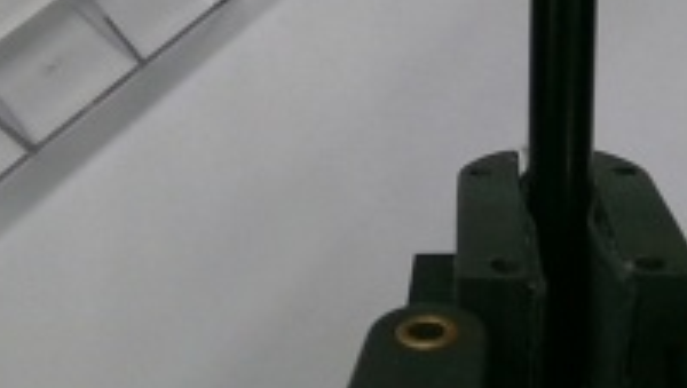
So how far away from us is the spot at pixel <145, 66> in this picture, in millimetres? I'd say 252 millimetres.
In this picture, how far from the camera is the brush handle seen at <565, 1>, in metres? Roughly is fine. Estimated at 0.07 metres.
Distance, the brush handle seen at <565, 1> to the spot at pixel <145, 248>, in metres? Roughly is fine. Somewhere around 0.16 metres.
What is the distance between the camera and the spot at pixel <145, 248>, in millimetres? 213 millimetres, roughly.
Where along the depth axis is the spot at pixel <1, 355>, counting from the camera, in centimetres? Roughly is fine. I'd estimate 21 centimetres.
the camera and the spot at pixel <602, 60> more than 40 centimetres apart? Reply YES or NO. NO.
